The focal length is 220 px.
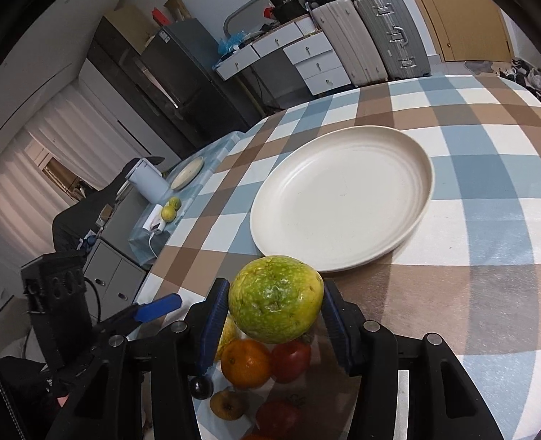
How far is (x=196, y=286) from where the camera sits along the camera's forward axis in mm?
270

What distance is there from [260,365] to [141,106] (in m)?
3.090

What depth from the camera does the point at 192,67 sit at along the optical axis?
5.224ft

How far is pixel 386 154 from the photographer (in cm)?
21.6

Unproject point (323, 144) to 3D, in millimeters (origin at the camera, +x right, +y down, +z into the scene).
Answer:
(69, -100, 275)

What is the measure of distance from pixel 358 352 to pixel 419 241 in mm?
127

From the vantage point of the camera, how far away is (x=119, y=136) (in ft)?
8.903

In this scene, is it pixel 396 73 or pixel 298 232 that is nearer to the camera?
pixel 298 232

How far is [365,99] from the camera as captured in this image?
0.343m

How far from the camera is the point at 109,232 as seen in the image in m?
1.021

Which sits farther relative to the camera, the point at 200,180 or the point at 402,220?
the point at 200,180

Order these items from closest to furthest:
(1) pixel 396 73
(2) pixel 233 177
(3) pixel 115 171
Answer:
(2) pixel 233 177 < (1) pixel 396 73 < (3) pixel 115 171

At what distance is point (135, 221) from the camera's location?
114.2 cm

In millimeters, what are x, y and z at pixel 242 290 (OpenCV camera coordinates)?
(-13, 32, 98)

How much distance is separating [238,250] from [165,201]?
824 mm

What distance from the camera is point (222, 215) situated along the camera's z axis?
345mm

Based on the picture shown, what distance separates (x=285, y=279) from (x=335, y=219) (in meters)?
0.129
